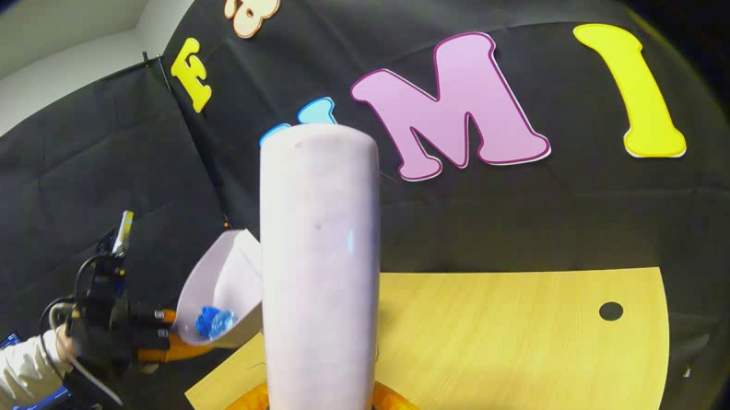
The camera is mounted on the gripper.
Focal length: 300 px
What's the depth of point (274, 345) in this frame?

7.8 centimetres

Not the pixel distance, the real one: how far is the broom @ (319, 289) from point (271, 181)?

3.9 centimetres

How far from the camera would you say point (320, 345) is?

7.6 centimetres

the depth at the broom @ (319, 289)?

7.9 centimetres

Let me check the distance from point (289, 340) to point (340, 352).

1.6 centimetres

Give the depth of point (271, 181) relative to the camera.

8.6 centimetres

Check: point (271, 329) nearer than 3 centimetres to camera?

no

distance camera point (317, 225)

8.2 centimetres

